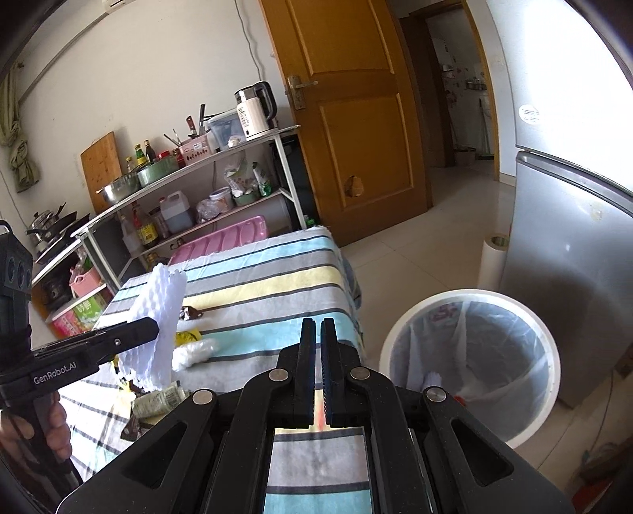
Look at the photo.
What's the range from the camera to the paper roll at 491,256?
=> 70.1 centimeters
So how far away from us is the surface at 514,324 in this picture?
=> 25.9 centimeters
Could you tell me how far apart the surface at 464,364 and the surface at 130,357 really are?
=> 48.2 centimeters
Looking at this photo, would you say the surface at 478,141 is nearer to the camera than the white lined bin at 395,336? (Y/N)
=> N
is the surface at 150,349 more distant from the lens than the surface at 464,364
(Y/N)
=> N
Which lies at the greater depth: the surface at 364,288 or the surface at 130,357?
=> The surface at 364,288
